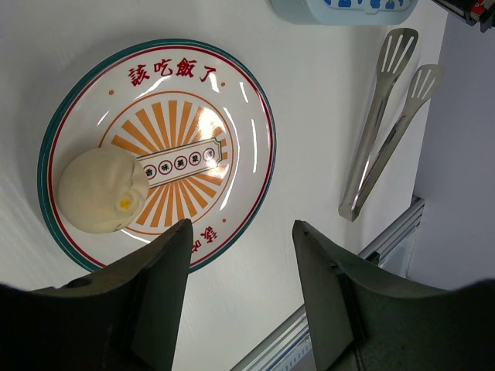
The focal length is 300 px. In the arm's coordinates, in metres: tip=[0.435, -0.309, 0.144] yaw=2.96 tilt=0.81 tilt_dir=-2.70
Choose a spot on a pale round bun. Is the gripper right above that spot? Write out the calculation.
Pale round bun: pixel (104, 185)
Where the gripper would land: (143, 161)
Gap right in the picture ≈ -0.040 m
Gap up in the picture ≈ 0.003 m
Picture right, in the arm's axes = (cos(yaw), sin(yaw)) = (cos(2.96), sin(2.96)) = (-0.984, 0.181)
Picture up, in the arm's axes = (-sin(yaw), cos(yaw)) = (-0.181, -0.984)
Move = gap right · picture right + gap up · picture up = -0.040 · (-0.984, 0.181) + 0.003 · (-0.181, -0.984) = (0.039, -0.010) m
Goal = tip + move = (0.435, -0.309) + (0.039, -0.010) = (0.474, -0.319) m
Length of the move = √(0.039² + (-0.010)²) = 0.040 m
Lined up (within 0.02 m)? 0.040 ≥ 0.02, so no
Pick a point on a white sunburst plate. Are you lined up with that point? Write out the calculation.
White sunburst plate: pixel (175, 102)
Where the gripper would land: (143, 161)
Gap right in the picture ≈ 0.031 m
Gap up in the picture ≈ 0.042 m
Picture right, in the arm's axes = (cos(yaw), sin(yaw)) = (cos(2.96), sin(2.96)) = (-0.984, 0.181)
Picture up, in the arm's axes = (-sin(yaw), cos(yaw)) = (-0.181, -0.984)
Move = gap right · picture right + gap up · picture up = 0.031 · (-0.984, 0.181) + 0.042 · (-0.181, -0.984) = (-0.038, -0.036) m
Goal = tip + move = (0.435, -0.309) + (-0.038, -0.036) = (0.397, -0.345) m
Length of the move = √((-0.038)² + (-0.036)²) = 0.052 m
Lined up (within 0.02 m)? 0.052 ≥ 0.02, so no
